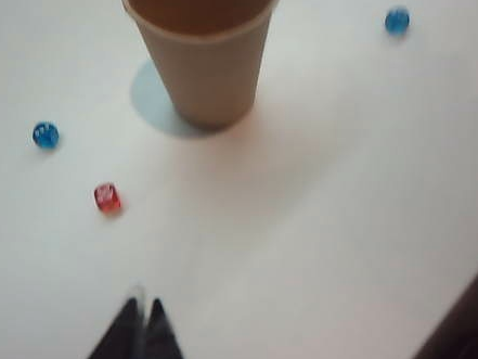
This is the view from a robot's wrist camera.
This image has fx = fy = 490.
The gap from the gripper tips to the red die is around 177 mm.
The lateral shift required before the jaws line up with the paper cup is 15 mm right.
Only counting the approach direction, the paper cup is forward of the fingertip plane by 220 mm.
